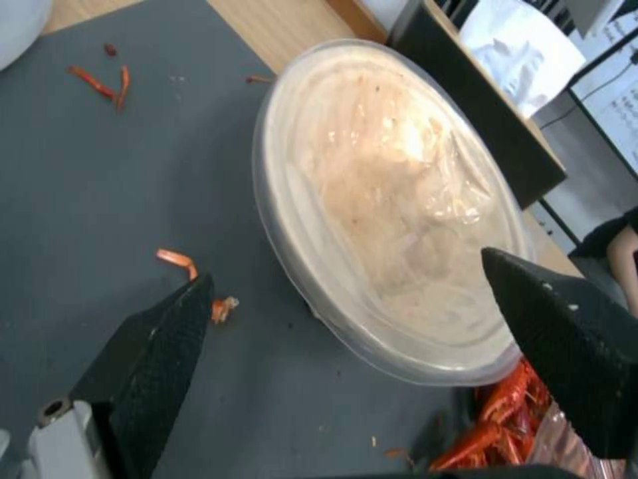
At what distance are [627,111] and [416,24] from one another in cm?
230.7

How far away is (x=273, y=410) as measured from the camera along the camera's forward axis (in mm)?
142

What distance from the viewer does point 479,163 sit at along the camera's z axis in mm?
239

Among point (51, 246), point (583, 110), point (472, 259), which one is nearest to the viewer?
point (51, 246)

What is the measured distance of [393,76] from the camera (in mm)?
206

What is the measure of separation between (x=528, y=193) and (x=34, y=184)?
1.472ft

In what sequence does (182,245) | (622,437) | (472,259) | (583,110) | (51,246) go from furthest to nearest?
(583,110)
(472,259)
(182,245)
(51,246)
(622,437)

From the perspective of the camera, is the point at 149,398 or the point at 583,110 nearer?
the point at 149,398

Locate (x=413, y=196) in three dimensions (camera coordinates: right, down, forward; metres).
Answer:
(0.068, -0.025, 0.228)

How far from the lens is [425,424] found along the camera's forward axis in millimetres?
186

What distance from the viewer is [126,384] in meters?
0.07

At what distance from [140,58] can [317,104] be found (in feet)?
0.37

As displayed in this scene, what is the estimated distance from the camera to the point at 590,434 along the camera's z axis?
0.244 feet

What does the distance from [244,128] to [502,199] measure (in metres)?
0.18

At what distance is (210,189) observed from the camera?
0.17m

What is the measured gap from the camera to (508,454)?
179 millimetres

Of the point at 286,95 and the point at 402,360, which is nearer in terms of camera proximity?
the point at 402,360

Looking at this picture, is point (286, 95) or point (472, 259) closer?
point (286, 95)

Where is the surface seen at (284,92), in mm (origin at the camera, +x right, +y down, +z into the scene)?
(-13, -45, 129)

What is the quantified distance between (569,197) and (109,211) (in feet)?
9.63

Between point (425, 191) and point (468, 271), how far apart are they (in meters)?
0.06

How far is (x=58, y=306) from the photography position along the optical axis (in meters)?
0.12

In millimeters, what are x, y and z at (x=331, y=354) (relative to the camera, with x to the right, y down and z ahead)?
(7, 44, 172)
